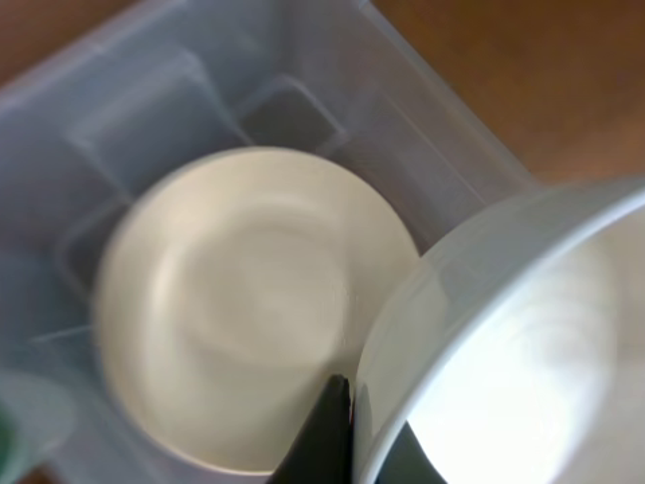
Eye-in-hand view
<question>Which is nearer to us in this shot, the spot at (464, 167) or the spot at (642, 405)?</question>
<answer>the spot at (642, 405)</answer>
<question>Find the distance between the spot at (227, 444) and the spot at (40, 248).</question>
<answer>about 19.6 cm</answer>
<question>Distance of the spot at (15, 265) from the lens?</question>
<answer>about 30.0 cm</answer>
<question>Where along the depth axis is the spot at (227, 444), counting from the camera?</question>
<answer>about 27.3 cm</answer>
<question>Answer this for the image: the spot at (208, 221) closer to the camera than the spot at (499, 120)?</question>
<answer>yes</answer>
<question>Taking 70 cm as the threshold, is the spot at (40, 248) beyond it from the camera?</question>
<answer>no</answer>
